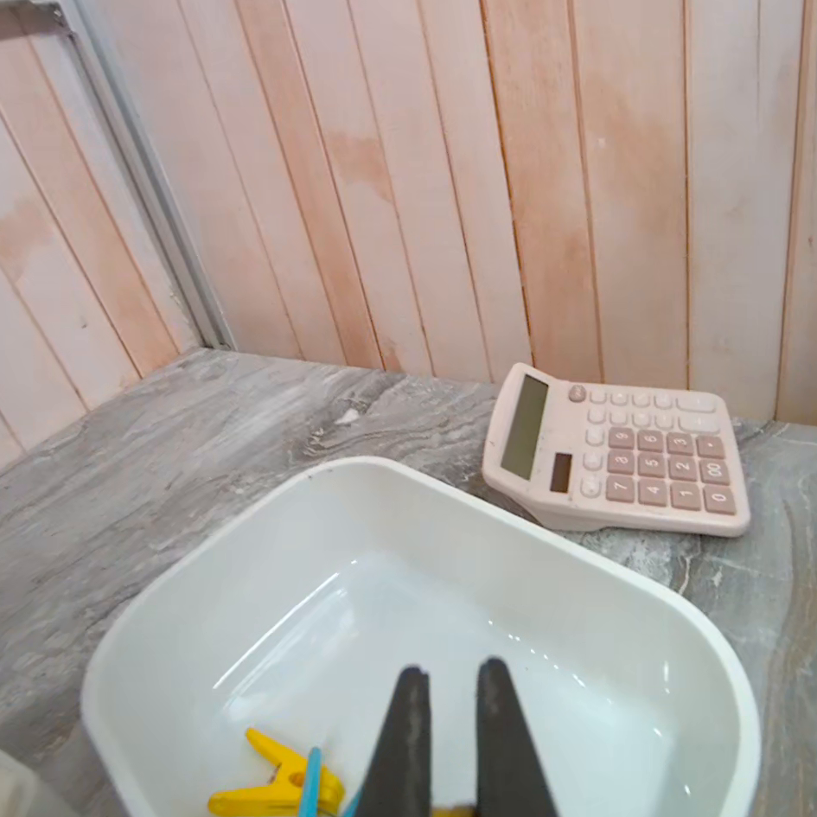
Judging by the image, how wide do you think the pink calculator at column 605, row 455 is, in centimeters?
14.7 centimeters.

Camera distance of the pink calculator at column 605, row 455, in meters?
0.347 meters.

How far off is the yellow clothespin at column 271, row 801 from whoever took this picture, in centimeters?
23.2 centimeters.

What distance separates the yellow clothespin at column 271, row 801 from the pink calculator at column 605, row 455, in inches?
9.0 inches.

